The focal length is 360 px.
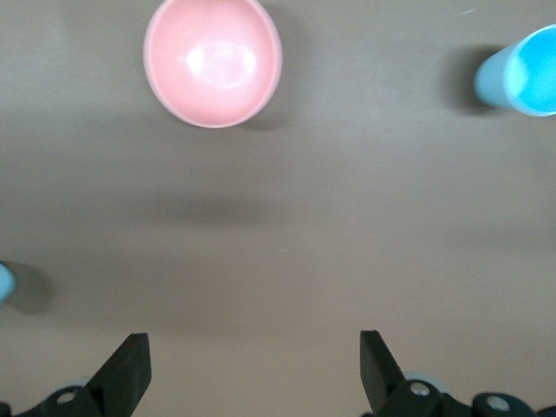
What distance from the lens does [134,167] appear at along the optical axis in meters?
0.441

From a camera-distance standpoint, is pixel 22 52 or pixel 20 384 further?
pixel 20 384

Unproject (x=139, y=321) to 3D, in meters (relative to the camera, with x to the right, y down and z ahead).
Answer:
(-0.193, 0.158, 0.501)

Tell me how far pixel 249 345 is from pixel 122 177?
28.3cm

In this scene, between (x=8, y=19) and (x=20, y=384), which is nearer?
(x=8, y=19)

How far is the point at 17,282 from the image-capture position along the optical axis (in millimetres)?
497

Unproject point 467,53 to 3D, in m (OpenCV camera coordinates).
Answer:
(0.206, -0.168, 0.381)

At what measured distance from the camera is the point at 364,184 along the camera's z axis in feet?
1.403

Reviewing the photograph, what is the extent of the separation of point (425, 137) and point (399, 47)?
0.103 meters

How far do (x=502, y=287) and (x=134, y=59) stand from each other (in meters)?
0.529

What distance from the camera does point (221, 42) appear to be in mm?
383

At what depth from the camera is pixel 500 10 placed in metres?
0.369

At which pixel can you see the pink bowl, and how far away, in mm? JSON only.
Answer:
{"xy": [213, 55], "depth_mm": 388}

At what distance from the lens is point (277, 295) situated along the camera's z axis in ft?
1.560

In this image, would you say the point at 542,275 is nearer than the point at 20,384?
Yes

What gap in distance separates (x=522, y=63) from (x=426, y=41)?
4.04 inches

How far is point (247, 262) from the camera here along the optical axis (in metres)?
0.465

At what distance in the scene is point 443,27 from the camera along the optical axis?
1.235 ft
